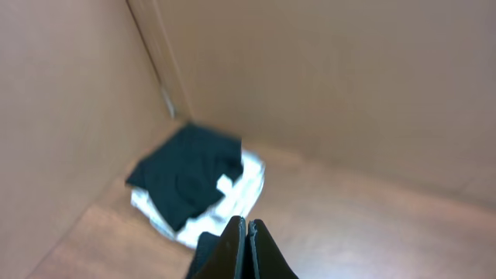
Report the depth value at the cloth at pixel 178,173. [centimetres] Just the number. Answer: 58.9
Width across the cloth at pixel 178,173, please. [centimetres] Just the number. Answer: 25.4
